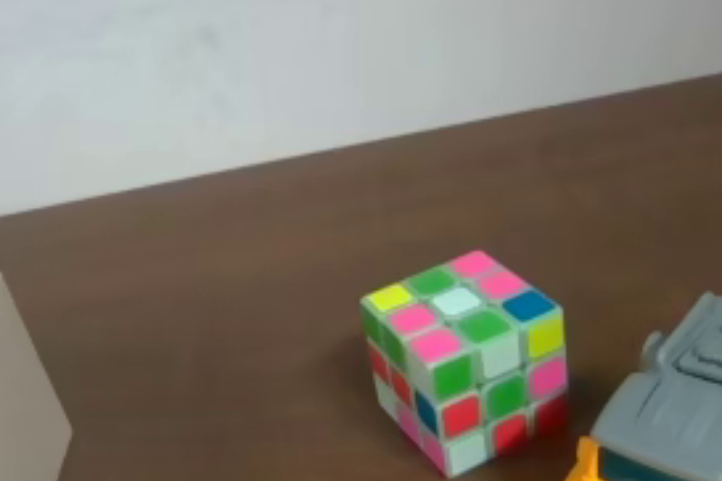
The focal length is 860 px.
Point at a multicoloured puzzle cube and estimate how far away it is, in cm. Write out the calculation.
Location: (464, 326)
Edges: (433, 267), (510, 450)
Span in the image = sqrt((510 - 433)^2 + (450 - 267)^2) = 199 px
Real span: about 7.7 cm
Depth = focal length * real span / span in the image = 860 * 7.7 / 199 = 33.3 cm
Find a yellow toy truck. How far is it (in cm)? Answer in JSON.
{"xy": [704, 471], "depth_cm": 22.4}
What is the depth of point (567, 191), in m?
0.49
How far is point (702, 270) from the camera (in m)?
0.40
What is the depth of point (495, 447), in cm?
32.8
